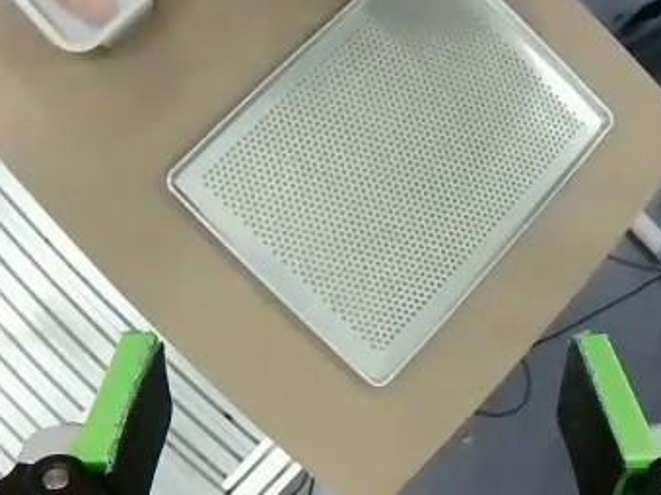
<question>Let's figure out how wide the perforated metal tray seen at (376, 175) is. (Unit: centimetres)</question>
<answer>40.4 cm</answer>
<question>Depth estimate for the perforated metal tray seen at (376, 175), please. (Unit: centimetres)</question>
<answer>73.2 cm</answer>
